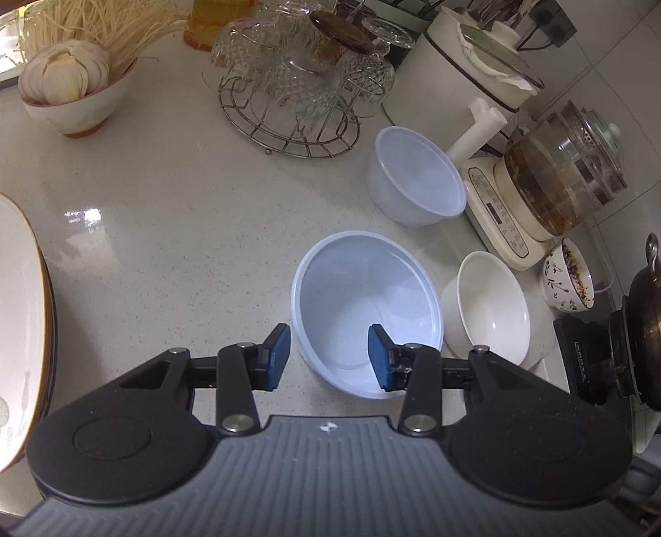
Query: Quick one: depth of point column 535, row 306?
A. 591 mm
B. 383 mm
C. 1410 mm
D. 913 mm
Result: B. 383 mm
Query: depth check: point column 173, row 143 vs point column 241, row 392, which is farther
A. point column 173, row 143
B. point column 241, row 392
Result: A. point column 173, row 143
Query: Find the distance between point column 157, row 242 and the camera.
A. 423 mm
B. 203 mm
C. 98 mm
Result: B. 203 mm
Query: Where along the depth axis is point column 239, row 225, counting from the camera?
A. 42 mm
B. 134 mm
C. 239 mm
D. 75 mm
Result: C. 239 mm
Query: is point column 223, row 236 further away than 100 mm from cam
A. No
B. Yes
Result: B. Yes
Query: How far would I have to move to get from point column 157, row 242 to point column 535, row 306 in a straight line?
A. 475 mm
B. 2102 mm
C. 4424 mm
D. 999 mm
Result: A. 475 mm
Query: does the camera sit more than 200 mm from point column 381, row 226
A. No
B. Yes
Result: B. Yes
